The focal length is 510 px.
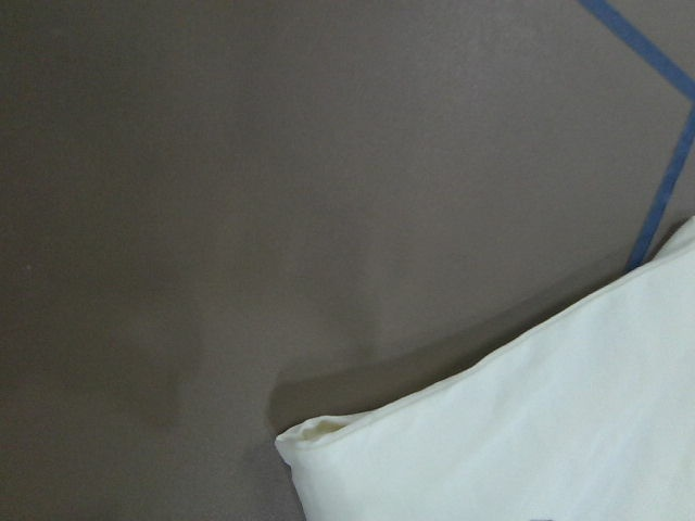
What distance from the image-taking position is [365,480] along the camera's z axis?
0.192 metres

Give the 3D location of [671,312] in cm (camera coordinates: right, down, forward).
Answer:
(15.9, 2.4, 24.7)

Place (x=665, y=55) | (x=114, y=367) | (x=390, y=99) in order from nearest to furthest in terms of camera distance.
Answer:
1. (x=114, y=367)
2. (x=390, y=99)
3. (x=665, y=55)

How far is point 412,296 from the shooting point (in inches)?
8.07

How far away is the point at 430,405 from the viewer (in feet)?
0.663

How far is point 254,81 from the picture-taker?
0.578ft

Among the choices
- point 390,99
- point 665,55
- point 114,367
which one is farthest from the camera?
point 665,55

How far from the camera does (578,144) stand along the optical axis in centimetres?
22.6

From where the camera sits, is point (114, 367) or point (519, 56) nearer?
point (114, 367)

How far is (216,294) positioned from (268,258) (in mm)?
22

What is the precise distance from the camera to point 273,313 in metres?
0.186

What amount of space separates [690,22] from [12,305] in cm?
31.5

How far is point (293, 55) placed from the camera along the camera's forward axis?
0.180m

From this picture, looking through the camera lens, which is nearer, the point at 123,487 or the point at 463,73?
the point at 123,487

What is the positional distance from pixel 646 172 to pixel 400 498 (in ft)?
0.618

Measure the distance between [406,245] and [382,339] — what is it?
39 mm

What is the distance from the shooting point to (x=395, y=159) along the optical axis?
0.648 feet

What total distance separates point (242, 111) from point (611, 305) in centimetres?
18.4

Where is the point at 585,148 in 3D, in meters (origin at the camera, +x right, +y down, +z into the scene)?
(0.107, -0.052, 0.228)

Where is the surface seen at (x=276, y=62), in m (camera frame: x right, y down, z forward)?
(-0.025, -0.071, 0.178)

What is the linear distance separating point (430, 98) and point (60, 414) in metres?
0.175

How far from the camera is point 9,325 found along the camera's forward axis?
15.8 centimetres

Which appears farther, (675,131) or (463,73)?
(675,131)
